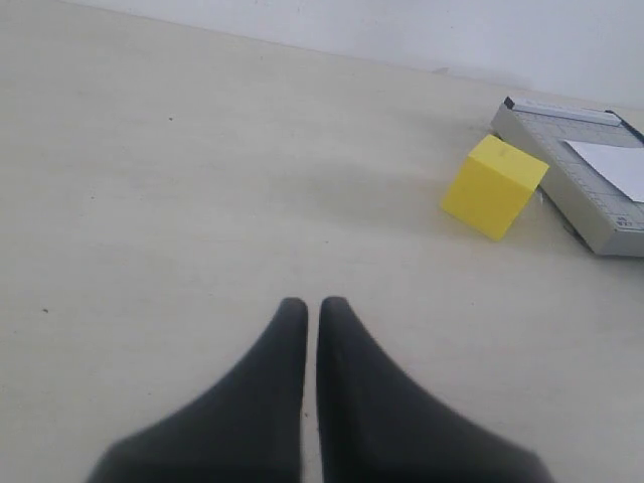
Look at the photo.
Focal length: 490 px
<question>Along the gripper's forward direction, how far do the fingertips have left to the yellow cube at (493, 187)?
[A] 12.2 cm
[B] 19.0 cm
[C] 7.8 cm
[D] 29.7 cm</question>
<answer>D</answer>
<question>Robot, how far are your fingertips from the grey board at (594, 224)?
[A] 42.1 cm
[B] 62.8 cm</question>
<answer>A</answer>
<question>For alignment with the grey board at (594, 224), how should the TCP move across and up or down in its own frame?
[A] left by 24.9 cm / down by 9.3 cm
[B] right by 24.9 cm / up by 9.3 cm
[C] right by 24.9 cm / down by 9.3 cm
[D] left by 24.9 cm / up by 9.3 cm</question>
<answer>C</answer>
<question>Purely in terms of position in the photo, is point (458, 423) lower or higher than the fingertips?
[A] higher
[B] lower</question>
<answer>B</answer>
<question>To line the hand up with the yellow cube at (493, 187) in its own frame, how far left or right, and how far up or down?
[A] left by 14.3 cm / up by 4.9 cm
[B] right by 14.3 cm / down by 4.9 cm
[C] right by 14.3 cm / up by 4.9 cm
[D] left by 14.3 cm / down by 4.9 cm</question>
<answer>B</answer>
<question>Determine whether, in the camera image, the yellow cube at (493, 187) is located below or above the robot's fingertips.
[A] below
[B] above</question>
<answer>B</answer>
